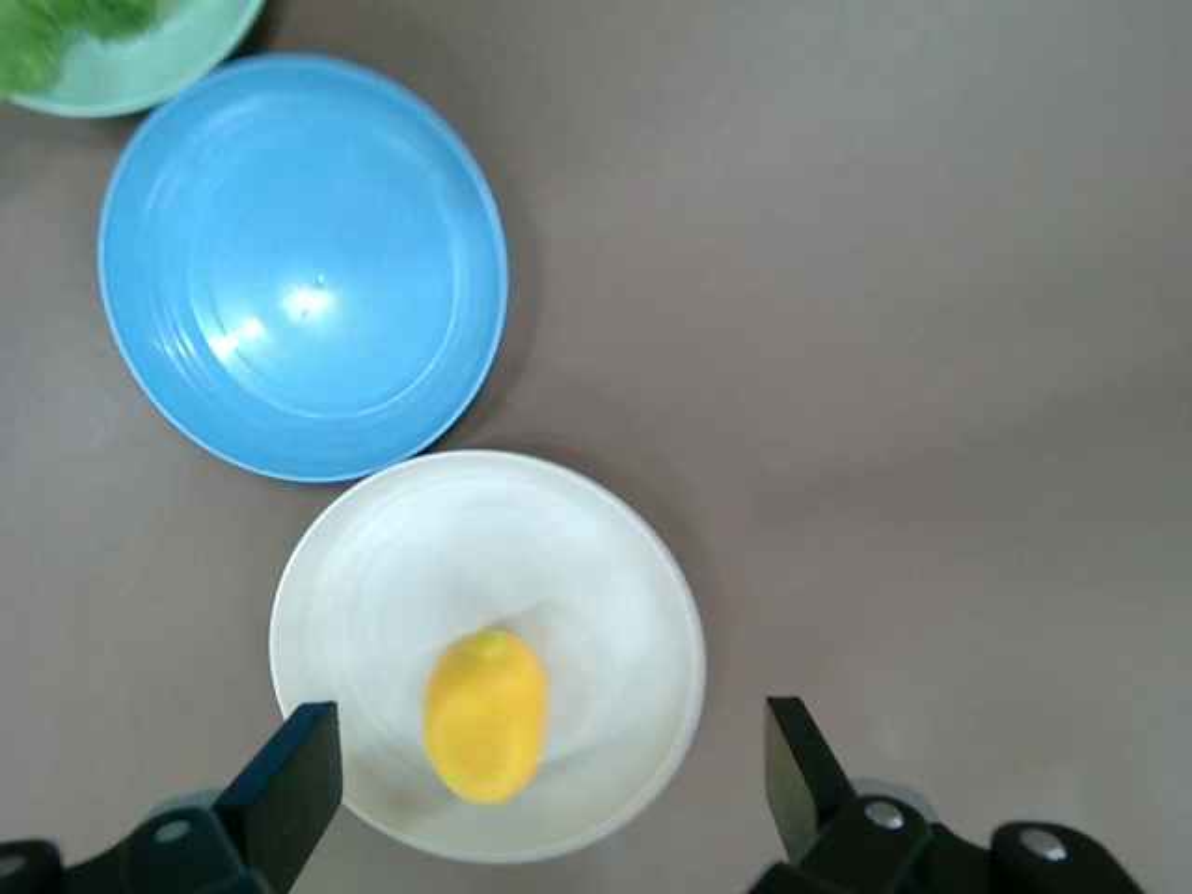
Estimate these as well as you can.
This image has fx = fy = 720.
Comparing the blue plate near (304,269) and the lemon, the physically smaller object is the lemon.
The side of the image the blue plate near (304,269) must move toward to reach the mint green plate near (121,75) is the left.
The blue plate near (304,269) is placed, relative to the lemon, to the left in this shot.
